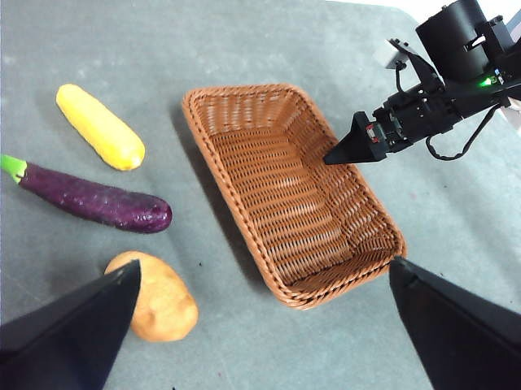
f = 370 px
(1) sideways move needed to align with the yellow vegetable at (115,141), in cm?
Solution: 16.7 centimeters to the left
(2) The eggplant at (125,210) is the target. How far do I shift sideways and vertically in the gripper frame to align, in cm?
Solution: 14.2 centimeters to the left, then 7.3 centimeters down
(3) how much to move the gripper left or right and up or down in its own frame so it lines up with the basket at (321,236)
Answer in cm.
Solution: 7.1 centimeters to the right, then 14.6 centimeters down
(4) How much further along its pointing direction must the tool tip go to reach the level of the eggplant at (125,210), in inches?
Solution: 9.0 inches
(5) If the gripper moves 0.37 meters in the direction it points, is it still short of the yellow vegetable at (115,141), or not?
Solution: no
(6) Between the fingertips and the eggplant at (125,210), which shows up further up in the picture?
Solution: the eggplant at (125,210)
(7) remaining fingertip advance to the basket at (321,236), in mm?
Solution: 317 millimeters
